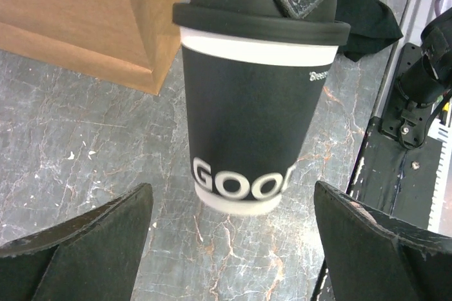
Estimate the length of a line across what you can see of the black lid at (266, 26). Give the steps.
Actual size: about 7.3 cm
Opposite edges: (173, 15), (347, 37)
Size in pixels = sqrt((347 - 173)^2 + (37 - 15)^2) = 175 px
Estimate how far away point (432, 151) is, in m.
0.420
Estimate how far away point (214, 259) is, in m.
0.337
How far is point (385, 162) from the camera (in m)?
0.409
